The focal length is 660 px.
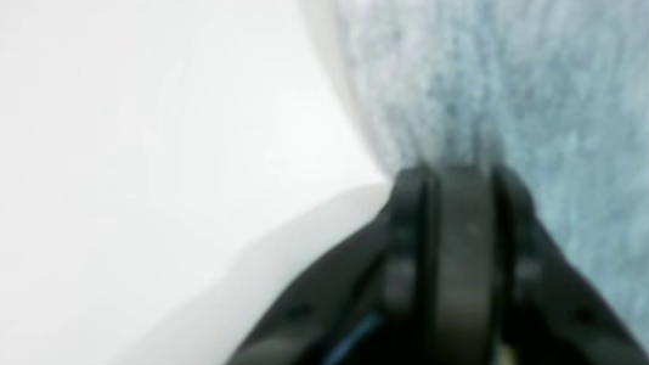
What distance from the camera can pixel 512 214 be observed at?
0.320 ft

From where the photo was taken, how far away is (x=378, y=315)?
89 millimetres

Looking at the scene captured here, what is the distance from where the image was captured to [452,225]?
0.098 m

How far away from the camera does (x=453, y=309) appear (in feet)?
0.296

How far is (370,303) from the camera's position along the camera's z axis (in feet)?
0.294

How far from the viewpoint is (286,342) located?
8.1 cm
